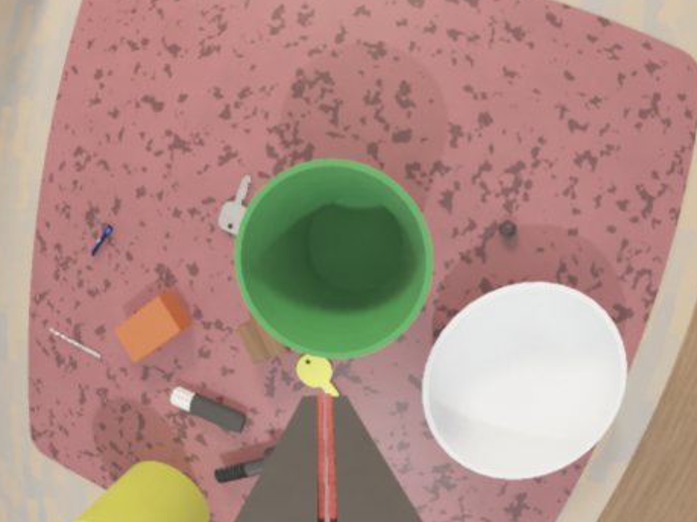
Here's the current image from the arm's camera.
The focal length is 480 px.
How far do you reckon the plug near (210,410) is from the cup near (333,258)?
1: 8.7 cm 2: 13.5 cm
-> 2
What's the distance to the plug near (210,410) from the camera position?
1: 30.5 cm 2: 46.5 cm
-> 1
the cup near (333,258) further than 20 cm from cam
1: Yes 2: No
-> 1
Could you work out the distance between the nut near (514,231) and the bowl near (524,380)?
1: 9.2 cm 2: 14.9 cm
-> 1
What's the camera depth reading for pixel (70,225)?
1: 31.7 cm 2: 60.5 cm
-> 1
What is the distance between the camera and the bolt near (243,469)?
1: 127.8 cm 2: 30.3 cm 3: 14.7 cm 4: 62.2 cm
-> 2
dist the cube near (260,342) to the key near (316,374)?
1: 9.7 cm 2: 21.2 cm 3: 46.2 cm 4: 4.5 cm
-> 4
